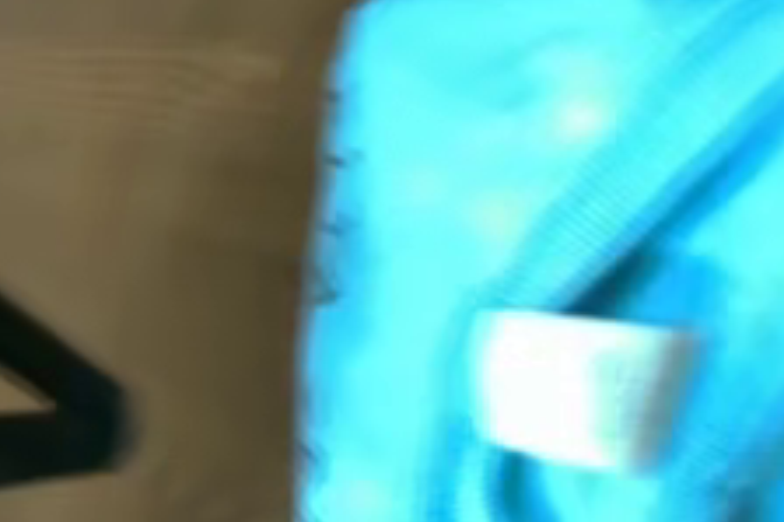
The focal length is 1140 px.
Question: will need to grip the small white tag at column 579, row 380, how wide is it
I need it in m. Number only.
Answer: 0.027

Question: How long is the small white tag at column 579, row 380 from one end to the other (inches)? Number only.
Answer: 1.6

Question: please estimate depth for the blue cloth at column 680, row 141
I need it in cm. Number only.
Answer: 19.9

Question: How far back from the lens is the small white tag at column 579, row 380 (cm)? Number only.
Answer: 21.1

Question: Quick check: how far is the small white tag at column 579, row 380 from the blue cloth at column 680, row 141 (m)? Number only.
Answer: 0.045

